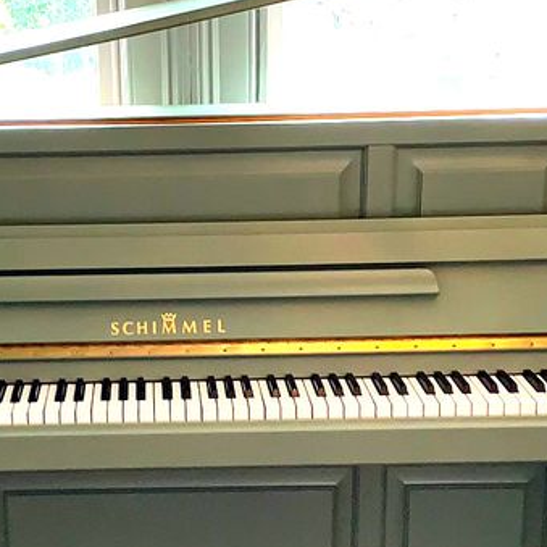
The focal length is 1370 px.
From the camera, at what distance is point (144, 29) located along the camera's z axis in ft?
7.55

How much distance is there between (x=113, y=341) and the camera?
2344 mm

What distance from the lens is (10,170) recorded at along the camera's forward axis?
2389 mm

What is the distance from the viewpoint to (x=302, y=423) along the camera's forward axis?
7.35 feet

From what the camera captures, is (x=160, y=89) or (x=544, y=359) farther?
(x=160, y=89)

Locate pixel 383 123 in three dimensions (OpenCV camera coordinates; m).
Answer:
(0.19, -0.26, 2.42)

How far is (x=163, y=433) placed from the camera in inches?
87.0

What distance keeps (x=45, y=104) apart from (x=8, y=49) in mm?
819

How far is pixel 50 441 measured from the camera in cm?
220

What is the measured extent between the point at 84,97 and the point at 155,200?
2.61 feet

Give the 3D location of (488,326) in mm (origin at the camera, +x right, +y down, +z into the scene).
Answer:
(367, 93, 2396)

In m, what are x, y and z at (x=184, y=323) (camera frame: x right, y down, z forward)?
(-0.15, 0.09, 2.35)

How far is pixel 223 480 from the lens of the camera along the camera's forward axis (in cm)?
252

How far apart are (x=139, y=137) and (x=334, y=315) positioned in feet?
1.50

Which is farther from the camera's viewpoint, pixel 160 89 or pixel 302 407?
pixel 160 89

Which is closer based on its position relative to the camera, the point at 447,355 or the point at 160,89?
the point at 447,355

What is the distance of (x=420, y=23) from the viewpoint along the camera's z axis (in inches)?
123

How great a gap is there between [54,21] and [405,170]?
40.8 inches

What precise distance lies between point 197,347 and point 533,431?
0.58 meters

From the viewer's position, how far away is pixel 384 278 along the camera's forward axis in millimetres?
2384

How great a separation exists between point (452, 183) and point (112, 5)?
1.00 metres
